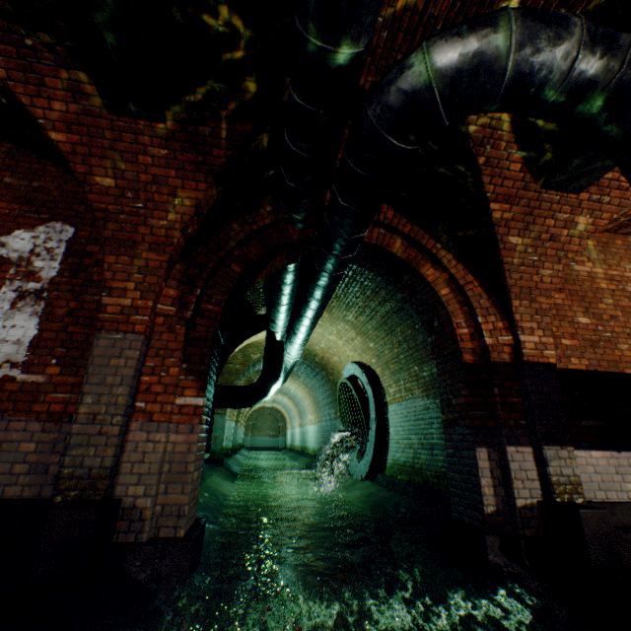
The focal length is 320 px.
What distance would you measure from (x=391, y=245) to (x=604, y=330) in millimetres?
3439

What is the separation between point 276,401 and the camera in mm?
30438

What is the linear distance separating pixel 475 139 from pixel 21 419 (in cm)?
559

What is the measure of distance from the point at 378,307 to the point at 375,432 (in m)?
3.33

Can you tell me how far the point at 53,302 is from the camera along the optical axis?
11.5 ft

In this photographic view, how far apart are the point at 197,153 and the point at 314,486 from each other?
9626 millimetres

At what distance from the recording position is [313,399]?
1812 centimetres

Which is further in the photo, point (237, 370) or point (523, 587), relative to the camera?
point (237, 370)

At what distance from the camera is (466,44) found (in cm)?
219

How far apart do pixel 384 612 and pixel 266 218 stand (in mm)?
4460

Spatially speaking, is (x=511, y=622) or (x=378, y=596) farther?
(x=378, y=596)

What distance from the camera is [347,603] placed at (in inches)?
121

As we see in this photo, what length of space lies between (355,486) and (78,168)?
898 cm

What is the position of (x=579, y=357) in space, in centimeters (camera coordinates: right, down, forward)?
(372, 59, 445)

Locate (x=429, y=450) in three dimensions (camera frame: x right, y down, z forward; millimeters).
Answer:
(2184, 2581, 6051)

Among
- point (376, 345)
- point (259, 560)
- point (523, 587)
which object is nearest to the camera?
point (523, 587)

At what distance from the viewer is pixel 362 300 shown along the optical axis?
24.4 ft

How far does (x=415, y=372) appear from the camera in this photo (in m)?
6.74

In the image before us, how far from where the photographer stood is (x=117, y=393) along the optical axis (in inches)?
122

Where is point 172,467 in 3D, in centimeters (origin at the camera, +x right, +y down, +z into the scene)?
(-145, 154, 318)

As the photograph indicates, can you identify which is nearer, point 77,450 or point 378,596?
point 77,450

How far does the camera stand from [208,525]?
4.74 metres

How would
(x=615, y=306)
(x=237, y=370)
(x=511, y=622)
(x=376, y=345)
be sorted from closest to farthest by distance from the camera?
(x=511, y=622)
(x=615, y=306)
(x=376, y=345)
(x=237, y=370)
